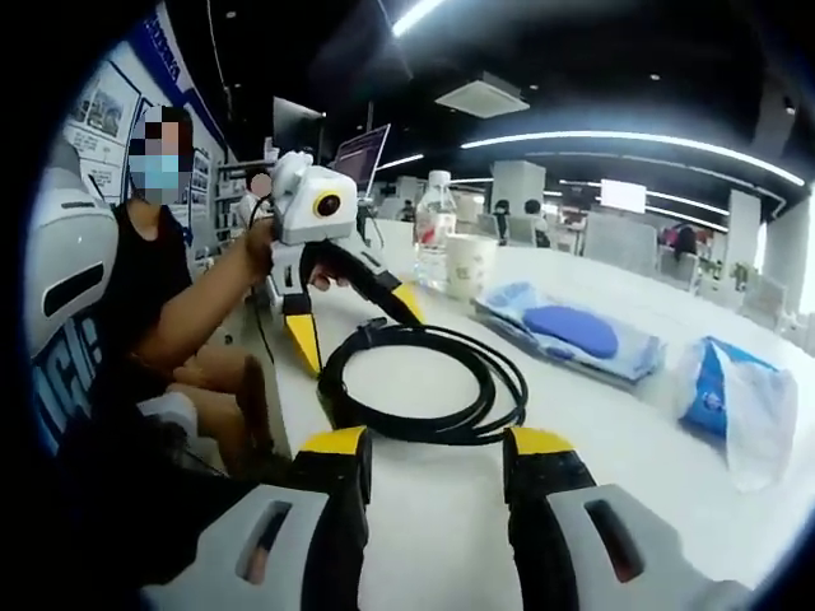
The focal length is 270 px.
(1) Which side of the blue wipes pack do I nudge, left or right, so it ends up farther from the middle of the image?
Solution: left
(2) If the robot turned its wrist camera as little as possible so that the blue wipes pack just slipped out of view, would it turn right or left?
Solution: left
